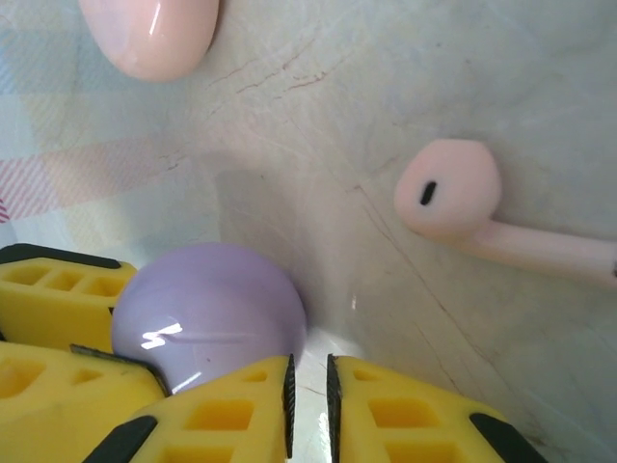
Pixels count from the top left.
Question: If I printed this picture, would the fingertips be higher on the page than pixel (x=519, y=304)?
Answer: no

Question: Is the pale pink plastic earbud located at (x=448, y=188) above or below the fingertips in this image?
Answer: above

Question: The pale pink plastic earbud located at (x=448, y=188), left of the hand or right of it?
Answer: right

